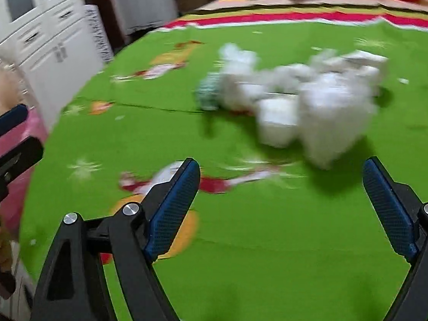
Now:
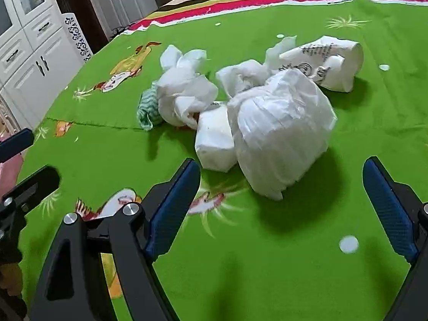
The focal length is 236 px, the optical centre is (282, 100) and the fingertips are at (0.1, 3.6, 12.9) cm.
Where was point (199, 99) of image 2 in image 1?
[261, 88]
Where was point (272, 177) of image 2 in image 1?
[327, 152]
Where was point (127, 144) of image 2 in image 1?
[180, 124]
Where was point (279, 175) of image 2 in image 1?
[333, 150]
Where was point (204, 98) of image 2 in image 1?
[267, 88]
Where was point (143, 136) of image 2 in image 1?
[198, 118]
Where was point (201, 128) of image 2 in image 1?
[266, 112]
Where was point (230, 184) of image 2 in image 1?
[285, 158]
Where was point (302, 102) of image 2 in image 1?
[354, 94]
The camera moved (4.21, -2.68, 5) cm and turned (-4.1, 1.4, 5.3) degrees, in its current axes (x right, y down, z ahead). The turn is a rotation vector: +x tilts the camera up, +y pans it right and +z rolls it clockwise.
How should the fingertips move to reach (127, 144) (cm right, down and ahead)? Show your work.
Same point in image 1: (180, 124)
Lens distortion: too large to triangulate
Estimated depth ≈ 21.8 cm
Right of the camera ≈ -17.2 cm
Down from the camera ≈ 4.9 cm
From the fingertips = (right, down, depth) - fingertips = (-17.2, 4.9, 21.8) - (0.1, 3.6, 12.9) = (-17.3, 1.3, 8.9) cm
Would the fingertips close on that exact spot? no
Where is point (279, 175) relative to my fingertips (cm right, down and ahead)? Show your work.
Same point in image 1: (333, 150)
Lens distortion: small
Without the rotation = (333, 150) rotated by (4.1, -1.4, -5.3) degrees = (330, 128)
Shift in x = 330 - 279 = 51 px
Pixels from centre = 330 - 282 = 48 px
Depth = (focal length * move right - pixels from centre * move ahead) / shift = (236 * 4.21 - 48 * 5) / 51 = (993.56 - 240) / 51 = 753.56 / 51 = 14.8 cm
Right of the camera ≈ -0.1 cm
Down from the camera ≈ 4.9 cm
From the fingertips = (right, down, depth) - fingertips = (-0.1, 4.9, 14.8) - (0.1, 3.6, 12.9) = (-0.2, 1.3, 1.9) cm
Would the fingertips close on that exact spot? maybe
